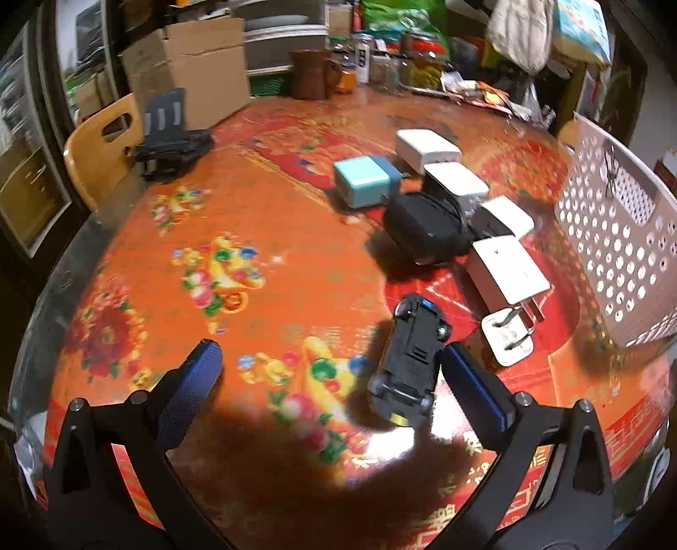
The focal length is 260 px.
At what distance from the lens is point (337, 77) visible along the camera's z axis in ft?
1.43

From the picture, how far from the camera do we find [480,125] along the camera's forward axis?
411 millimetres

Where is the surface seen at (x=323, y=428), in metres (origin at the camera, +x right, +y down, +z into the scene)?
(-0.004, 0.082, 0.113)

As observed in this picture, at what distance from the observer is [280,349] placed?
141mm

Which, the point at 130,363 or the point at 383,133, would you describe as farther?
the point at 383,133

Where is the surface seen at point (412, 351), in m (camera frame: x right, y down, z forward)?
(0.037, 0.040, 0.111)

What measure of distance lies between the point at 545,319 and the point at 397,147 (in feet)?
0.76

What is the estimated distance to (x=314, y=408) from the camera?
12.0cm

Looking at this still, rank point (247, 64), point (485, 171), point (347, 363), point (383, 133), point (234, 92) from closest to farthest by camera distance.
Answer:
1. point (347, 363)
2. point (485, 171)
3. point (383, 133)
4. point (234, 92)
5. point (247, 64)

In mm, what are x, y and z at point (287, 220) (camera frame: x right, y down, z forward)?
(-37, -37, 211)

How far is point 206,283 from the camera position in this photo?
0.558 ft

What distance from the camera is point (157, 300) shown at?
15.9 centimetres

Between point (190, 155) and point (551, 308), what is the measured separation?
39.0 centimetres

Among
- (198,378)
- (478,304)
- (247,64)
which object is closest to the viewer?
(198,378)

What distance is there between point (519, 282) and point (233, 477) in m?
0.20

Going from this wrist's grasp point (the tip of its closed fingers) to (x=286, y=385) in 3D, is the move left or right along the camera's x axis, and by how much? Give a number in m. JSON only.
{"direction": "left", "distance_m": 0.024}

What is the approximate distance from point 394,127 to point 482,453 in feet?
1.34

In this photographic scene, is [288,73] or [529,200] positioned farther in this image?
[288,73]

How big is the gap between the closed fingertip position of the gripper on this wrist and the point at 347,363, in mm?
22

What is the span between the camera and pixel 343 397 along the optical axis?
12.4cm

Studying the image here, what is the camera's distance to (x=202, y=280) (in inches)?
6.76

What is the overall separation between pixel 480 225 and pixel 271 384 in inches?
7.72

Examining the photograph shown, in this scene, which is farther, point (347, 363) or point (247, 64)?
point (247, 64)

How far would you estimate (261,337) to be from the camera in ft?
0.48

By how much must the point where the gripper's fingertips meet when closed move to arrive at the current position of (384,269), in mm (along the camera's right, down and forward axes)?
(37, -32, 48)

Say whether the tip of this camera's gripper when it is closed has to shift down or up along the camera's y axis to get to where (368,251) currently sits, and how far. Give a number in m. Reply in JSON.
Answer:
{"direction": "up", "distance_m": 0.045}

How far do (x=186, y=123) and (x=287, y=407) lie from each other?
0.40 meters
